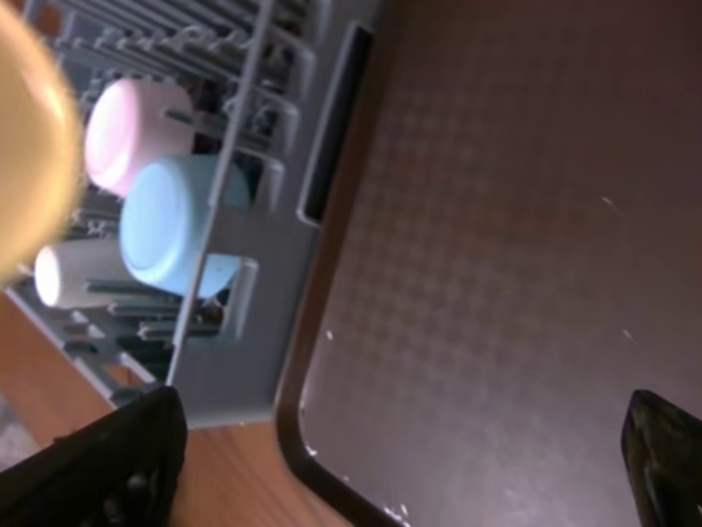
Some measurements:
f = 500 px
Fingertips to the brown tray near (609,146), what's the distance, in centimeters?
22.7 centimeters

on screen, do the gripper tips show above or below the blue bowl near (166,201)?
Below

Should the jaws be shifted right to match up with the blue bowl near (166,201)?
No

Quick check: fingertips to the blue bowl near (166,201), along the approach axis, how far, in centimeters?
26.1 centimeters

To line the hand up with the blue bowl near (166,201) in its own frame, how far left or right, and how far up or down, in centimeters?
Left by 16.7 centimeters and down by 4.3 centimeters

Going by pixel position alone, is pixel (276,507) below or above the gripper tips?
Below

